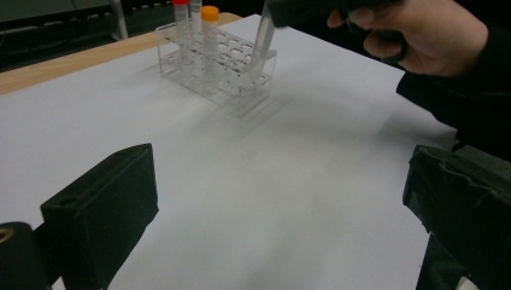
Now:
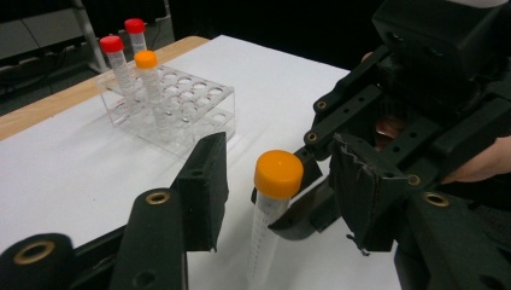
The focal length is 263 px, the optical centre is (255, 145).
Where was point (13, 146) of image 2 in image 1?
[76, 81]
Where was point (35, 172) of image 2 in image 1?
[97, 103]
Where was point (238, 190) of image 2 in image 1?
[271, 138]
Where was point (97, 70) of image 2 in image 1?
[118, 41]
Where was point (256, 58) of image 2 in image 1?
[287, 38]
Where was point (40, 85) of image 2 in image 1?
[63, 48]
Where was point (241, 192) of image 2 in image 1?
[274, 140]
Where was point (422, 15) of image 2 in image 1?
out of view
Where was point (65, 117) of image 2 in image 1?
[118, 64]
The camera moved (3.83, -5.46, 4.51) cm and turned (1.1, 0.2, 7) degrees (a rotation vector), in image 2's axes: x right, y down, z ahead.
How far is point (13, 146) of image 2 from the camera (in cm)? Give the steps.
In image 1: (76, 81)
Lens distortion: small
Without the rotation = (76, 81) rotated by (-1.1, -0.2, -7) degrees = (69, 108)
Parallax in x = 69 - 13 = 56 px
Pixels from centre = 69 - 255 = -186 px
Depth = (focal length * move right - pixels from centre * move ahead) / parallax = (263 * 3.83 - (-186) * 4.51) / 56 = (1007.29 - (-838.86)) / 56 = 1846.15 / 56 = 33.0 cm
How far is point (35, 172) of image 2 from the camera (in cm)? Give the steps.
In image 1: (97, 103)
Lens distortion: small
Without the rotation = (97, 103) rotated by (-1.1, -0.2, -7) degrees = (92, 128)
Parallax in x = 92 - 35 = 57 px
Pixels from centre = 92 - 255 = -163 px
Depth = (focal length * move right - pixels from centre * move ahead) / parallax = (263 * 3.83 - (-163) * 4.51) / 57 = (1007.29 - (-735.13)) / 57 = 1742.42 / 57 = 30.6 cm
